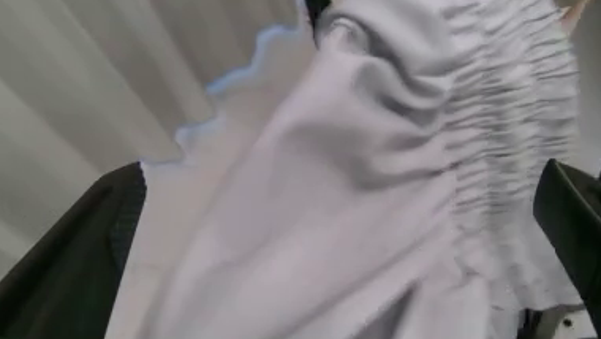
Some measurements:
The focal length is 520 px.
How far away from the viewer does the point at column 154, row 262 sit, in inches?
Around 52.1 in.
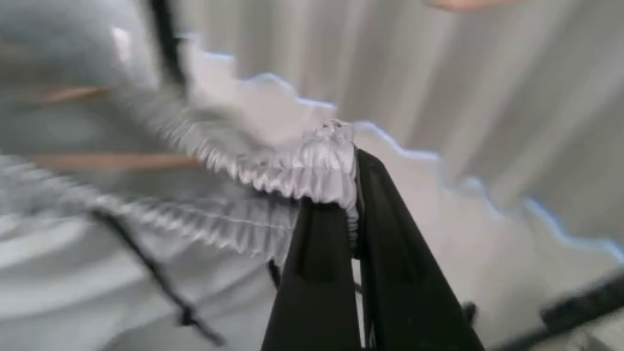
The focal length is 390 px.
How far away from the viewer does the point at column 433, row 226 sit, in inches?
Around 44.9 in.
